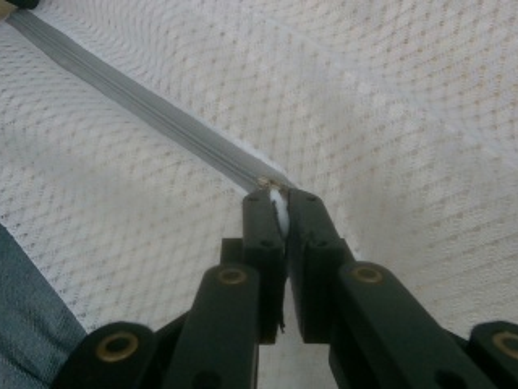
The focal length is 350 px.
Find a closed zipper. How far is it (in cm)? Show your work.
Position in the image: (140, 101)
Edge pixels: (139, 117), (155, 94)
Size in pixels = √((155 - 139)² + (117 - 94)²) = 28 px
True size ≈ 1.4 cm
Depth = focal length · true size / size in pixels = 350 · 1.4 / 28 = 17.5 cm
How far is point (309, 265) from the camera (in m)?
0.076
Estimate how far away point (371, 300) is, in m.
0.062
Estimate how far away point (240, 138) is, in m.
0.166
